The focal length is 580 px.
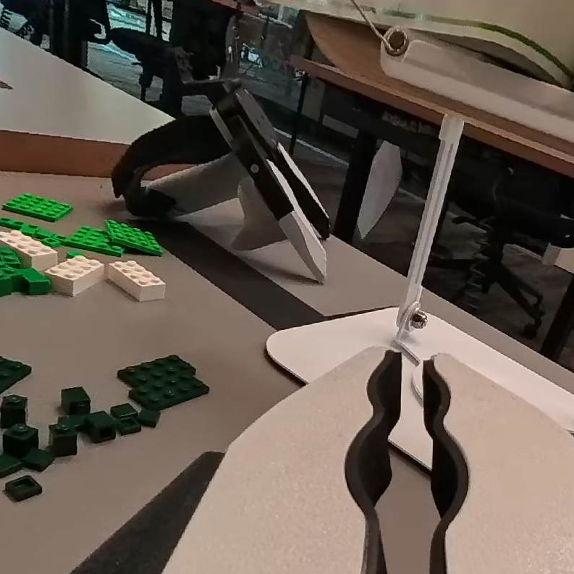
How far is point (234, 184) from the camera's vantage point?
0.495 meters

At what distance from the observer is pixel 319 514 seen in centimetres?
7.9

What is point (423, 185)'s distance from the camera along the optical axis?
4266mm

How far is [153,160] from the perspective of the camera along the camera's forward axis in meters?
0.473

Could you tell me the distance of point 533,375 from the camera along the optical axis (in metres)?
0.375

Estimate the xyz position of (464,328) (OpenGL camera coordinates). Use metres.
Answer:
(0.143, -0.033, -0.446)

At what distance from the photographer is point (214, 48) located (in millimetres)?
3757

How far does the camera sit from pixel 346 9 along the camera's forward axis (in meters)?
0.312

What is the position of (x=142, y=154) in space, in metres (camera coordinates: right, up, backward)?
(-0.094, 0.088, -0.475)

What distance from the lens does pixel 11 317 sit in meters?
0.323

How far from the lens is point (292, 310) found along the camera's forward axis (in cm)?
40.5
